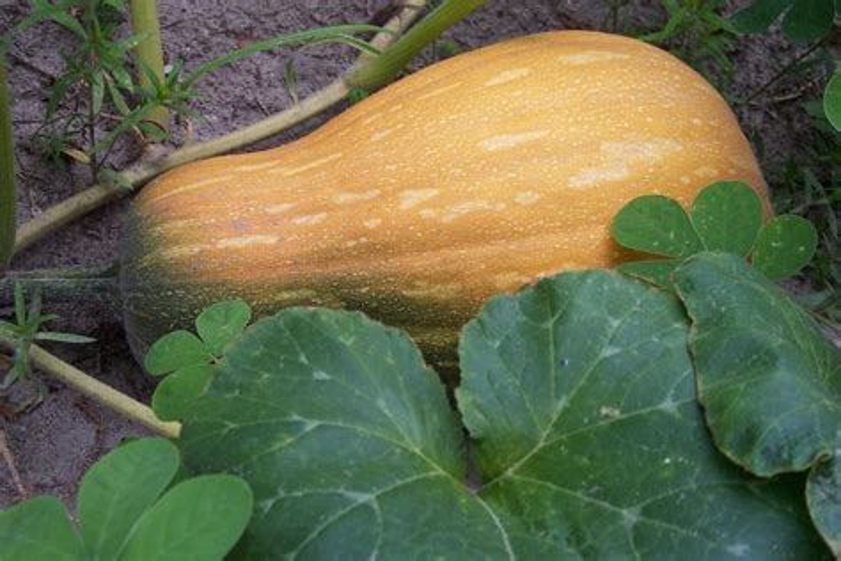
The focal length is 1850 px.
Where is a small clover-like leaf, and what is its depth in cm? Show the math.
Pixel: (655, 228)
Opposite edges: (616, 215), (699, 240)
Span in the image = sqrt((699 - 616)^2 + (240 - 215)^2) = 87 px
Actual span: about 4.0 cm
Depth = focal length * actual span / span in the image = 1850 * 4.0 / 87 = 85.1 cm
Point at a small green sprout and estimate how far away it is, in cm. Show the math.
Pixel: (712, 233)
Opposite edges: (613, 229), (817, 237)
Span in the image = sqrt((817 - 613)^2 + (237 - 229)^2) = 204 px
Actual span: about 9.5 cm
Depth = focal length * actual span / span in the image = 1850 * 9.5 / 204 = 86.2 cm
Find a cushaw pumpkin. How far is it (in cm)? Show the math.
Pixel: (437, 192)
Opposite edges: (123, 283), (724, 107)
Span in the image = sqrt((724 - 123)^2 + (283 - 107)^2) = 626 px
Actual span: about 30.7 cm
Depth = focal length * actual span / span in the image = 1850 * 30.7 / 626 = 90.7 cm
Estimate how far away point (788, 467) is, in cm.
70.9
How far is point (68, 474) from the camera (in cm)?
96.8
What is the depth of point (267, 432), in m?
0.719
